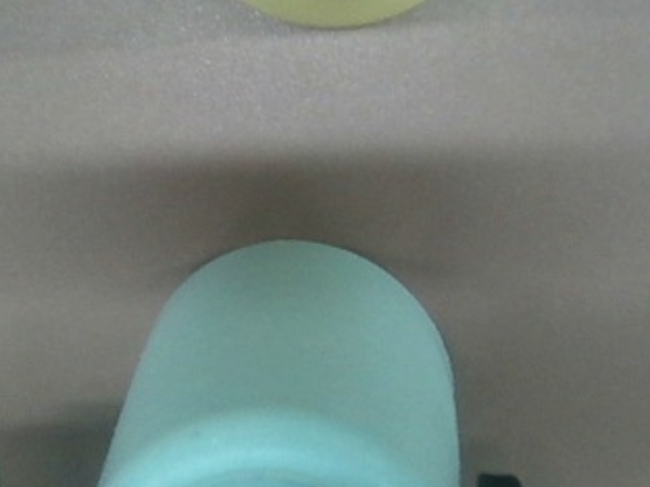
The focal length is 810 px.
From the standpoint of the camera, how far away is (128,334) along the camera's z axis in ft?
0.63

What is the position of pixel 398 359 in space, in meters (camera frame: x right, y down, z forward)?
(0.013, 0.021, 0.149)

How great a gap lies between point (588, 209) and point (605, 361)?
0.04 meters

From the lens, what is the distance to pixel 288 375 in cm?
12.8

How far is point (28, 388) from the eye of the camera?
0.20m

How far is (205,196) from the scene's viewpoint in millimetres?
187

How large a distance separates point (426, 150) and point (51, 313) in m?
0.10

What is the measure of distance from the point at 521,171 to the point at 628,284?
0.120 ft

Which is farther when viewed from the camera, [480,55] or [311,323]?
[480,55]

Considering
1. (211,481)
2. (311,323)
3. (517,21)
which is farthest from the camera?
(517,21)

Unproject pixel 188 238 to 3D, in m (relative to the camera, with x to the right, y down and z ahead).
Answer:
(-0.032, -0.001, 0.189)

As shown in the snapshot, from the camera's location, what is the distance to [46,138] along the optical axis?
184 millimetres

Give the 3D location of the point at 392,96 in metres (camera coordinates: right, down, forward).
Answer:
(0.015, -0.033, 0.182)

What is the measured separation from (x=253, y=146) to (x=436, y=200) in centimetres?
4.4

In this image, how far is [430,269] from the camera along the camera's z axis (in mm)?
190

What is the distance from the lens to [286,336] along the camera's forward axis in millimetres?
142

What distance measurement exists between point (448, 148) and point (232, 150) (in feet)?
0.16

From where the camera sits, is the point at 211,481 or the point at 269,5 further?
the point at 269,5

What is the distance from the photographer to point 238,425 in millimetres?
115

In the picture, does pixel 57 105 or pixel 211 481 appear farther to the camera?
pixel 57 105

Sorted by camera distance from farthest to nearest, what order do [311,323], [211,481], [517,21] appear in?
1. [517,21]
2. [311,323]
3. [211,481]

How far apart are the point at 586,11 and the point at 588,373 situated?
0.08 meters

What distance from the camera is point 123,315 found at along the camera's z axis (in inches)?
7.57
